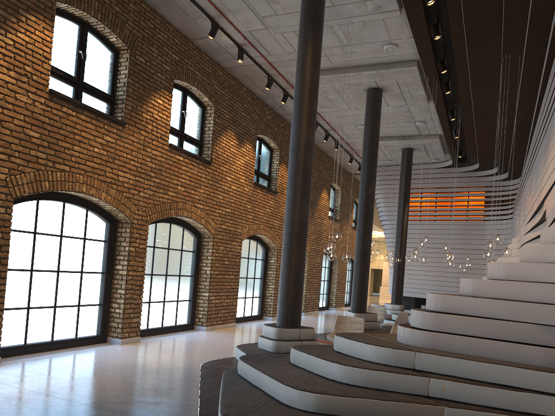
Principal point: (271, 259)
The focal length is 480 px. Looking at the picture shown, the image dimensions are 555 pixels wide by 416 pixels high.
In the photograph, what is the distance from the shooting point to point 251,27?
361 inches

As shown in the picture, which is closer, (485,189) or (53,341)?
(53,341)

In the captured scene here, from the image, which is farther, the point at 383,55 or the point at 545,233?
the point at 383,55

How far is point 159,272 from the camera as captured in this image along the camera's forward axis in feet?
32.8

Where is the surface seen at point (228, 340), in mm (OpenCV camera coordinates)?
(-900, 1693, 10013)

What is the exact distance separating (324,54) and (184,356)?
6.79m

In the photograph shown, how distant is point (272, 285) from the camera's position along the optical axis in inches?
576

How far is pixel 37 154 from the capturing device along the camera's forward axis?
672cm

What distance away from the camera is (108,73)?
824 cm

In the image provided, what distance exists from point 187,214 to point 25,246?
3.69m

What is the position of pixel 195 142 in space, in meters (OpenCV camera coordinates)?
(-1.71, -2.63, 10.67)

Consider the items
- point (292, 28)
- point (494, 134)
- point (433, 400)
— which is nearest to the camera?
point (433, 400)

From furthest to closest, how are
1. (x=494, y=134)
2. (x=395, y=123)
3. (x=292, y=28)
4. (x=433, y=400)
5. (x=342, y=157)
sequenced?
(x=342, y=157) → (x=395, y=123) → (x=494, y=134) → (x=292, y=28) → (x=433, y=400)

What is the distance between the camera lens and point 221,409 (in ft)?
12.9

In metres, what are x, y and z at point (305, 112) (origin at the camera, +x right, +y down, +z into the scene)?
(0.50, -2.21, 7.15)

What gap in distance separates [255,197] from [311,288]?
573 cm

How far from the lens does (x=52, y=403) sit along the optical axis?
4900 mm

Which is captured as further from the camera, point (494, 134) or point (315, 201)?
point (315, 201)

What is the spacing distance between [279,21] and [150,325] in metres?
6.35

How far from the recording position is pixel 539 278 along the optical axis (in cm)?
425

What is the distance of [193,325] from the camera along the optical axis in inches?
442

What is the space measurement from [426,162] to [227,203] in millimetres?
10080

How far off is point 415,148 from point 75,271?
12.2m
